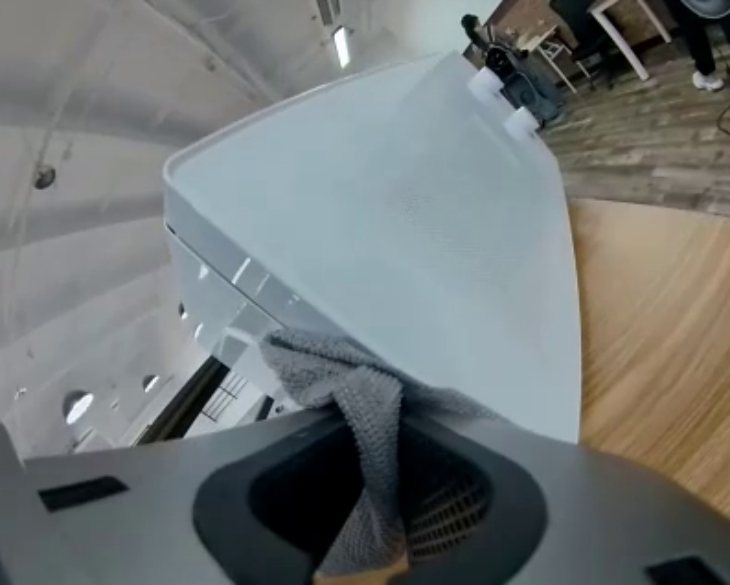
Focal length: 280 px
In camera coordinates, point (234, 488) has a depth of 7cm.
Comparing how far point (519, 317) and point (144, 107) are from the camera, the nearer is point (519, 317).
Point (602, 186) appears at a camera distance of 131cm.
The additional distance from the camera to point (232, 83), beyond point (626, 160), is 203cm.
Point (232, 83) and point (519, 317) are 478cm apart.
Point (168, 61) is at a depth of 209cm.
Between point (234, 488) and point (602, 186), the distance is 207cm.
